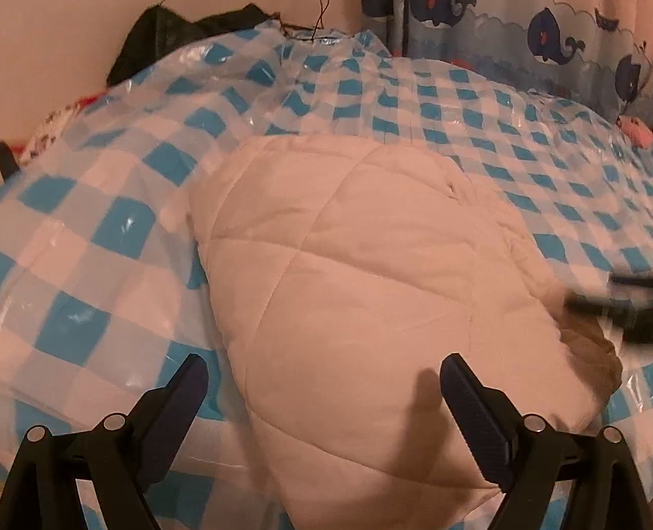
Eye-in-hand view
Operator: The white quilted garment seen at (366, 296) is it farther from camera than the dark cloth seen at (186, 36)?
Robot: Nope
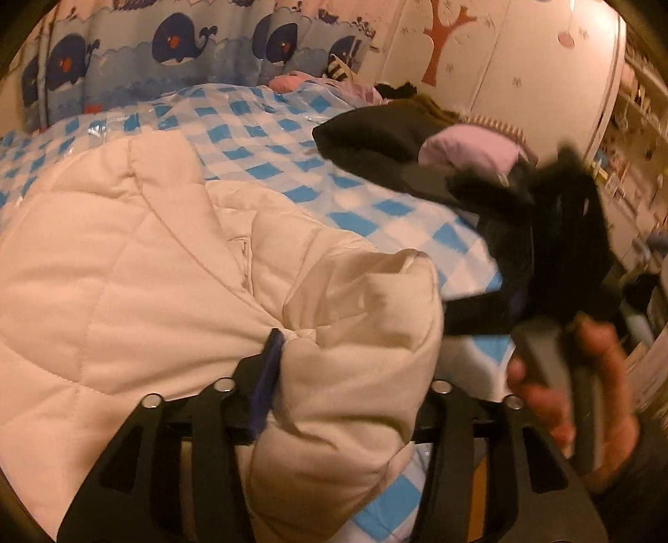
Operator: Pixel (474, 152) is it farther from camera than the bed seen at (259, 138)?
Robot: Nope
